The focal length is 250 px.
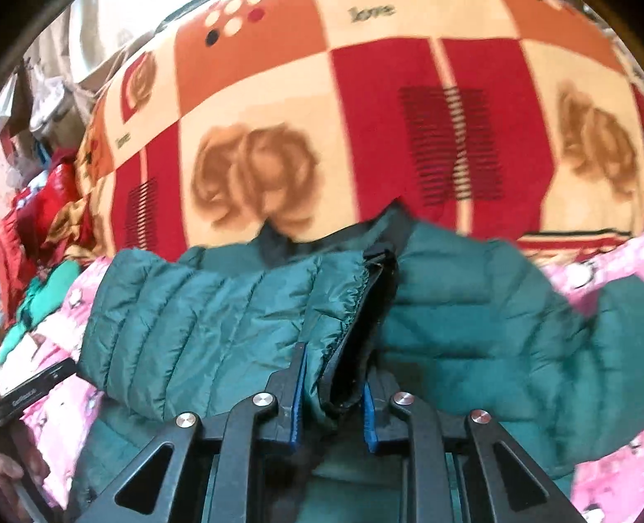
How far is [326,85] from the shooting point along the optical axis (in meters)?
0.251

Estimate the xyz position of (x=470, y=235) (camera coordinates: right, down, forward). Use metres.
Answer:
(0.163, -0.031, 0.246)

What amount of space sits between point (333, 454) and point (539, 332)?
0.190 metres

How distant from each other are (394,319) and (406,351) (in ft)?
0.104

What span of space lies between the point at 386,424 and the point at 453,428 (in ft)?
0.073

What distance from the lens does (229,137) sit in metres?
0.302

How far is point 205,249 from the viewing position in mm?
319

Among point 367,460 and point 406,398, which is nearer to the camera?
point 406,398

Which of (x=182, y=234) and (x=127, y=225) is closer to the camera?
(x=182, y=234)

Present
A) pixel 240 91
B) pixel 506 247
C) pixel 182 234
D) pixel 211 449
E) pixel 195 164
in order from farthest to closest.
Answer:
1. pixel 182 234
2. pixel 195 164
3. pixel 240 91
4. pixel 506 247
5. pixel 211 449

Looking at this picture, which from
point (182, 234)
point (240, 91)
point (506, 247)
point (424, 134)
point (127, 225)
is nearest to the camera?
point (506, 247)

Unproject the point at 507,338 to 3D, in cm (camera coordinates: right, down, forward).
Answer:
(15.1, 5.9, 16.0)

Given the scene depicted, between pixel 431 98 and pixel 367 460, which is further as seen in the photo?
pixel 431 98

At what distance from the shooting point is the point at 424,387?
15.7 cm

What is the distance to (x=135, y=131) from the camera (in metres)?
0.361

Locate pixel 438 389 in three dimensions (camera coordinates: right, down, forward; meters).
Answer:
(0.085, 0.091, 0.154)

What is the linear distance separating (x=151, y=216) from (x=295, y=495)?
18.26 inches

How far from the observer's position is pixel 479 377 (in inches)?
5.86

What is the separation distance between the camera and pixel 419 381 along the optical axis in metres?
0.162

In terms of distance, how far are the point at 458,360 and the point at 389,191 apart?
184 millimetres

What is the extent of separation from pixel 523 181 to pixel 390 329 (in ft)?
0.760

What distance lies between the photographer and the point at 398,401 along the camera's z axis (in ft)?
0.232

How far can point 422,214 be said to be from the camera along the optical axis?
25.8 cm
